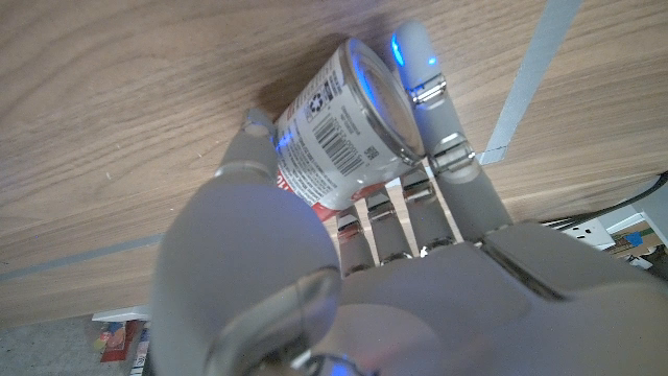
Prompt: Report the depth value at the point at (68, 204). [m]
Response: Close to 0.216 m.

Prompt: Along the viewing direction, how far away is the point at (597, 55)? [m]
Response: Depth: 0.142 m.

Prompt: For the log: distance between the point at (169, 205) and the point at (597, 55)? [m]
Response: Roughly 0.350 m in a straight line.

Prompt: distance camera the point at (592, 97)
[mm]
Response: The point at (592, 97) sits about 168 mm away.

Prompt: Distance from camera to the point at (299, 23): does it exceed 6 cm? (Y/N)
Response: Y

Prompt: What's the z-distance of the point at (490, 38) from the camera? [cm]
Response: Around 12.8 cm.

